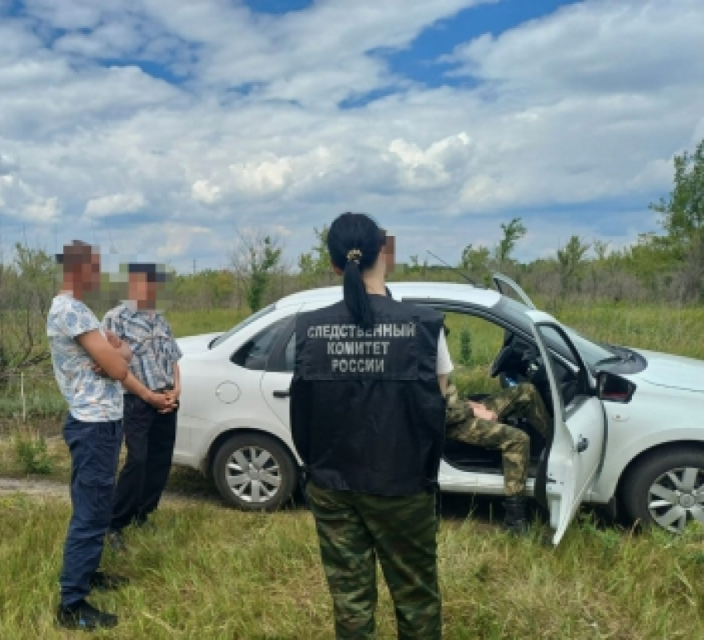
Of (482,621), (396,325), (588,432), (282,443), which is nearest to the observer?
(396,325)

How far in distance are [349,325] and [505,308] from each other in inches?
103

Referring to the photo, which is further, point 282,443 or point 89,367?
point 282,443

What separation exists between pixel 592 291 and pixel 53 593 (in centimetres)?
2435

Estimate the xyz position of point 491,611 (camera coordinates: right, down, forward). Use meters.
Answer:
(0.63, 1.31, 3.24)

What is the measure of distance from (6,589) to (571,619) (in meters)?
2.74

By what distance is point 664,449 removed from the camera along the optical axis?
4.31 m

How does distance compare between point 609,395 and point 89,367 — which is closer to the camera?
point 89,367

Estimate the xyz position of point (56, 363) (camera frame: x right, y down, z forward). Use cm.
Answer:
(-137, 20, 334)

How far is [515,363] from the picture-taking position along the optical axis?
5.55m

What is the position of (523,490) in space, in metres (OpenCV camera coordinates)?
(1.01, 1.01, 4.25)

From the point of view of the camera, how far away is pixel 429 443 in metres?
2.35

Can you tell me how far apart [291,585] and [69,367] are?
153 cm

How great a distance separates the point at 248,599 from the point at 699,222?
40527 mm

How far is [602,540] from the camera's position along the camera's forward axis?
3.80m

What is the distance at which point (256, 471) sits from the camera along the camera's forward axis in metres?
4.98

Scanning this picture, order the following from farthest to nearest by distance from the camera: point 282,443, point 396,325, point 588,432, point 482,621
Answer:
point 282,443, point 588,432, point 482,621, point 396,325

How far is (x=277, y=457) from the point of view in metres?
4.91

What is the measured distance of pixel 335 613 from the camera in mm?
2547

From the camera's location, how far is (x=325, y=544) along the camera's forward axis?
2.52 metres

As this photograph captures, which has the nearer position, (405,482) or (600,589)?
(405,482)

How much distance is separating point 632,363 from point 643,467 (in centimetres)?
87

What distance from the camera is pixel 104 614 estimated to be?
3.41m
